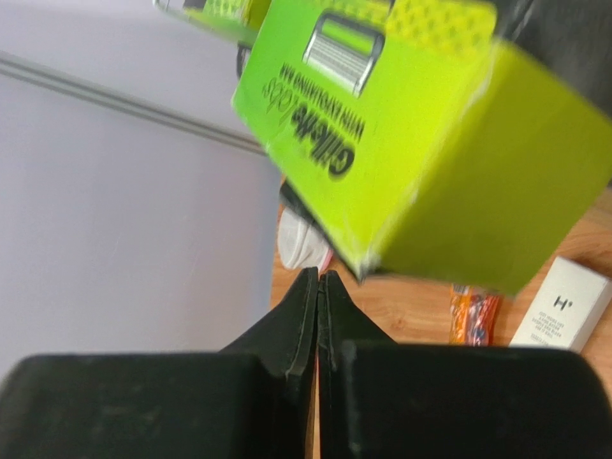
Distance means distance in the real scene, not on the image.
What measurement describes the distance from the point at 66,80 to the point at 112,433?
961mm

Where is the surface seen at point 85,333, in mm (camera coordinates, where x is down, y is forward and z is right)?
(208, 826, -438)

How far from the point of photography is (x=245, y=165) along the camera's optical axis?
1.045 meters

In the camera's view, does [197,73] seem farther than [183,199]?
No

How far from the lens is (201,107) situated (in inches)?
35.92

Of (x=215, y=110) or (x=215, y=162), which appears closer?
(x=215, y=110)

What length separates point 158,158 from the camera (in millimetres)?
926

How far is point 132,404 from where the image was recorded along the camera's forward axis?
32 mm

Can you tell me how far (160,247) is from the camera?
917 mm

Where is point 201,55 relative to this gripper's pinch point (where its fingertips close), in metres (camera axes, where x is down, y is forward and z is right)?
(-0.320, 0.568, -0.185)

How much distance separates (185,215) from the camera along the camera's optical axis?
953 millimetres

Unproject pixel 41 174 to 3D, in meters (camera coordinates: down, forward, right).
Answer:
(-0.105, 0.801, -0.511)

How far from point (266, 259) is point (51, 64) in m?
0.608

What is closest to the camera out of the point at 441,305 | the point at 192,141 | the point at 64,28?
the point at 441,305

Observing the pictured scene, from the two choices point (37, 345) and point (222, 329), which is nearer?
point (37, 345)

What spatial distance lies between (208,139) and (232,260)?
297 millimetres

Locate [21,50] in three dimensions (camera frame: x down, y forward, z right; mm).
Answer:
(-322, 742, -509)

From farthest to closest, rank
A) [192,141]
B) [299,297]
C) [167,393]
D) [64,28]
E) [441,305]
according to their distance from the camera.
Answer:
[192,141], [64,28], [441,305], [299,297], [167,393]

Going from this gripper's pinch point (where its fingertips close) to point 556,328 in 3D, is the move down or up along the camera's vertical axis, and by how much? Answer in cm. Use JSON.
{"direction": "down", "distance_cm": 9.2}

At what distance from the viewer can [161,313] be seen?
90.9cm

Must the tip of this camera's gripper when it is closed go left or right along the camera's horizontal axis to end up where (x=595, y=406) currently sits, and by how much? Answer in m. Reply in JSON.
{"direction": "right", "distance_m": 0.019}

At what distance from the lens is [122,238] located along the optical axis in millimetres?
875

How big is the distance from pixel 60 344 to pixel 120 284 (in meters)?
0.152

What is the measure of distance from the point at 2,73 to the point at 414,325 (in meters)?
0.869

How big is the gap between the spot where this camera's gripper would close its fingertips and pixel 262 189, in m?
0.932

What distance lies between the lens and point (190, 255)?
3.127ft

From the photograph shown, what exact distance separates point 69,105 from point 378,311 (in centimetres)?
72.9
